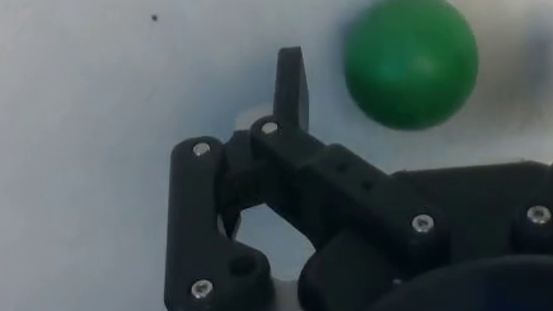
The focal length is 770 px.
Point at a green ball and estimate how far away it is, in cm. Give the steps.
Location: (411, 50)
Opposite edges: (345, 60), (478, 60)
Apparent size = 478 - 345 = 133 px
Actual size ≈ 4.2 cm
Depth = focal length · actual size / apparent size = 770 · 4.2 / 133 = 24.3 cm
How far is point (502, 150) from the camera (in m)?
0.298
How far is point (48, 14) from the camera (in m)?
0.266
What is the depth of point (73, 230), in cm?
33.0
